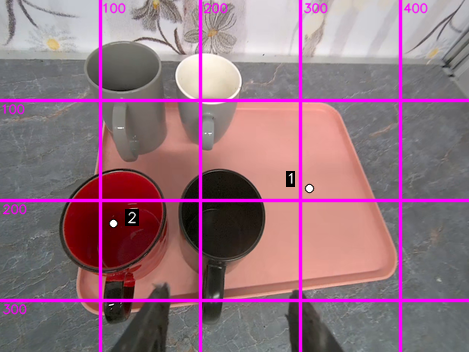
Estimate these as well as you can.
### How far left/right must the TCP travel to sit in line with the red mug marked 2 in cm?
left by 13.1 cm

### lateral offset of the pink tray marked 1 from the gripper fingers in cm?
right by 12.0 cm

